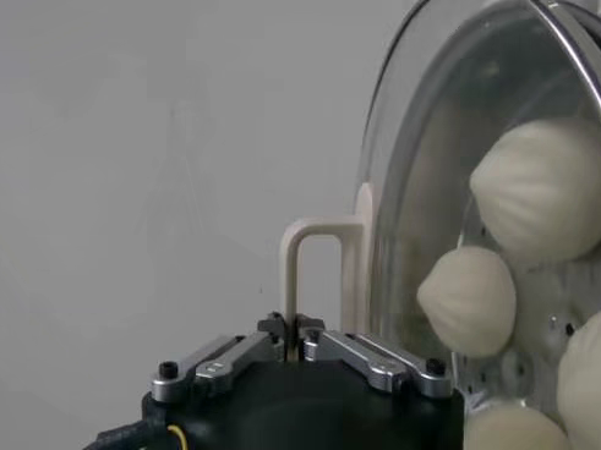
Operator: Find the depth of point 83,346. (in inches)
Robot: The depth is 21in.
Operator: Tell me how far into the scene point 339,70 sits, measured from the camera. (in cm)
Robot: 53cm, roughly.
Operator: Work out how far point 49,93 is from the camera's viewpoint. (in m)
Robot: 0.51m from the camera.
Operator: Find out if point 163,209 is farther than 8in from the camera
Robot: yes
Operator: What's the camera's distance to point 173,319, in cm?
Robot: Maybe 53cm.
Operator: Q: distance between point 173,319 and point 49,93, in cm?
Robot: roughly 35cm
